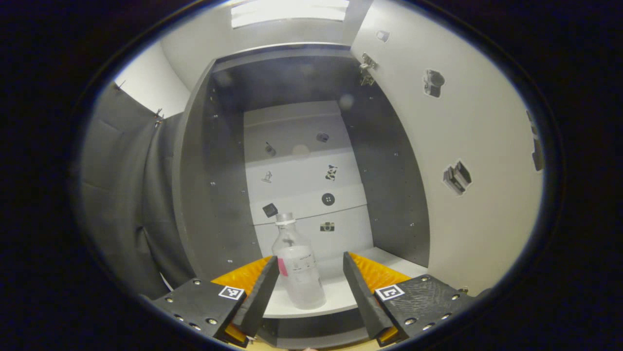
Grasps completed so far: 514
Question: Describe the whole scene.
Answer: A wide-angle view looks past two dark gripper jaws with orange parts and printed square markers into an open dark grey cabinet. A clear bottle stands between the jaws in front of a pale back panel dotted with small dark pictures or stickers. A pale door or panel with more of them is on the right, and dark fabric hangs on the left.

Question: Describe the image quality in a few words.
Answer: Fisheye view, slightly soft and hazy

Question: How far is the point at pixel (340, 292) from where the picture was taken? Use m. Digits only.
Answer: 0.236

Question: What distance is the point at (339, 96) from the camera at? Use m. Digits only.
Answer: 0.511

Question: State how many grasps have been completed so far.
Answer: 514 grasps have been completed so far.

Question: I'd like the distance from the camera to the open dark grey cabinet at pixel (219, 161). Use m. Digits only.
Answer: 0.303

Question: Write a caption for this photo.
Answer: A two-jawed gripper reaches toward a clear bottle in an open grey cabinet.

